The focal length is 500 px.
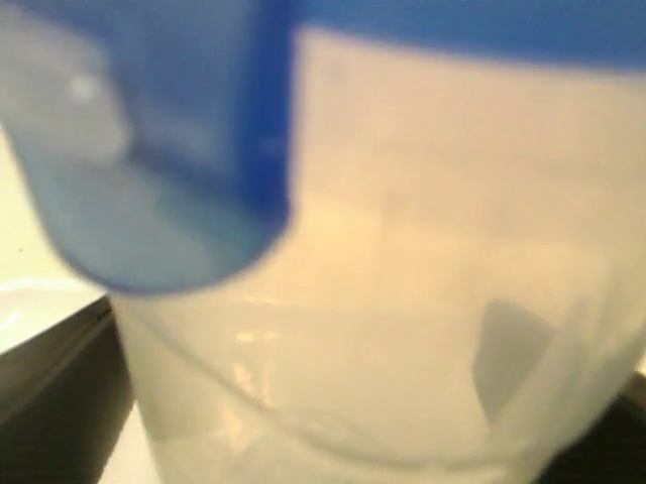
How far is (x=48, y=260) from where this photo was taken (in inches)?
9.54

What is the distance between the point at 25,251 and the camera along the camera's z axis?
247 mm

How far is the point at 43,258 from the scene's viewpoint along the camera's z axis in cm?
24.3

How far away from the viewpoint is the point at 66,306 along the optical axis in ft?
0.72

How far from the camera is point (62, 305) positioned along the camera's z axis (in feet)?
0.72
